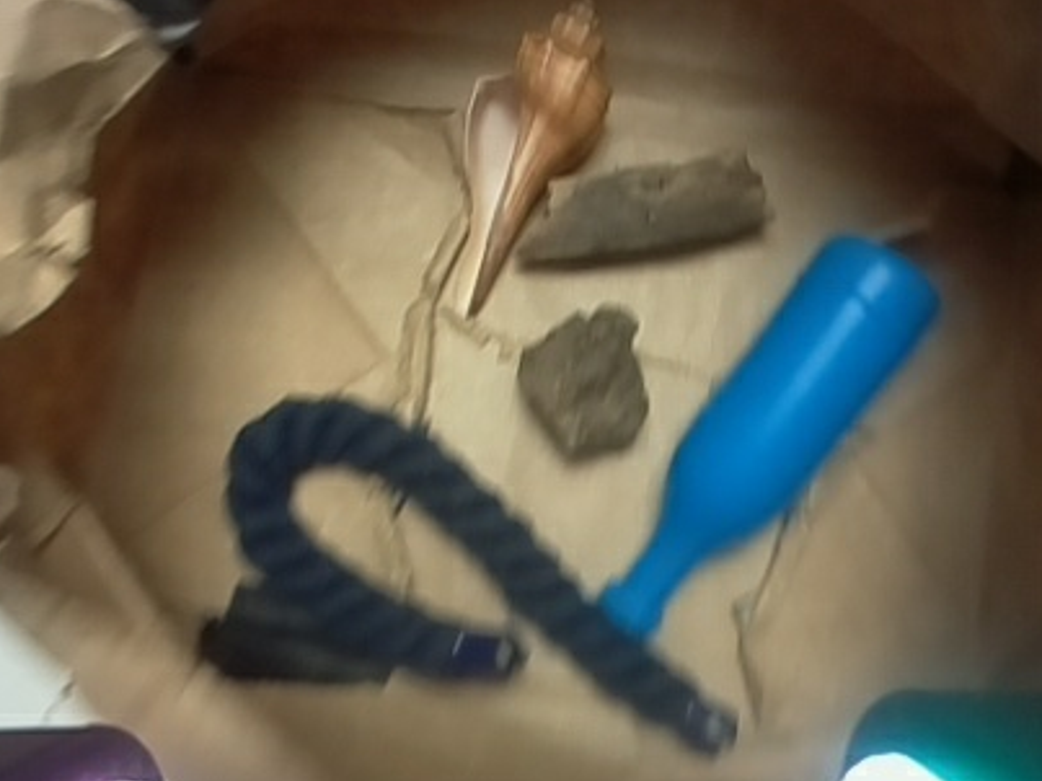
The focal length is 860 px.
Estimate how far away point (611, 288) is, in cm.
25.6
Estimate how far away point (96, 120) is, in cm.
17.9
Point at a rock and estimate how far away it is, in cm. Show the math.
Pixel: (583, 381)
Opposite edges: (567, 318), (605, 453)
Size in pixels = √((605 − 567)² + (453 − 318)²) = 140 px
True size ≈ 4.1 cm
Distance from the camera = focal length × true size ÷ size in pixels = 860 × 4.1 ÷ 140 = 25.2 cm
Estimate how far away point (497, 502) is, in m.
0.248
